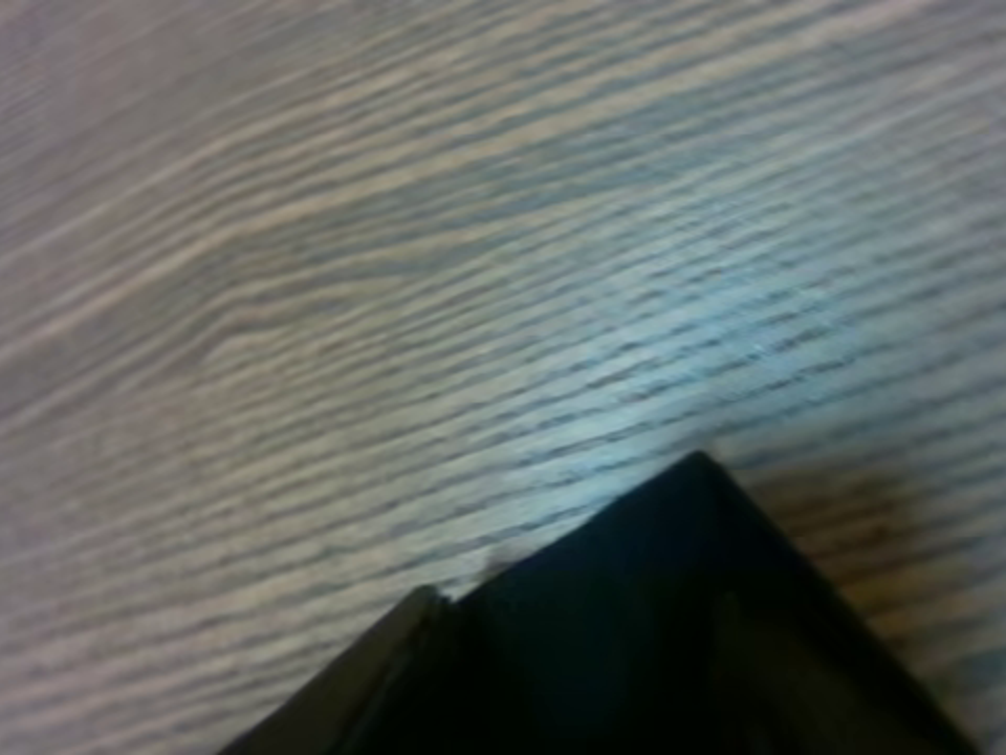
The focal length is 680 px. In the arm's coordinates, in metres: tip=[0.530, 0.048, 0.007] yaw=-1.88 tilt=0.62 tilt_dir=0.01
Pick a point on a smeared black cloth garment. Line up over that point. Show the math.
Smeared black cloth garment: at (728, 632)
Going straight down, the gripper lands at: (598, 607)
Error right in the picture ≈ 0.021 m
Error up in the picture ≈ 0.001 m
Picture right, in the arm's axes = (cos(yaw), sin(yaw)) = (cos(-1.88), sin(-1.88)) = (-0.304, -0.953)
Picture up, in the arm's axes = (-sin(yaw), cos(yaw)) = (0.953, -0.304)
Move = error right × picture right + error up × picture up = 0.021 × (-0.304, -0.953) + 0.001 × (0.953, -0.304) = (-0.005, -0.020) m
Goal = tip + move = (0.530, 0.048) + (-0.005, -0.020) = (0.525, 0.028) m
Distance to move = √((-0.005)² + (-0.020)²) = 0.021 m
Lined up before the move (within 0.02 m)? 0.021 ≥ 0.02, so no
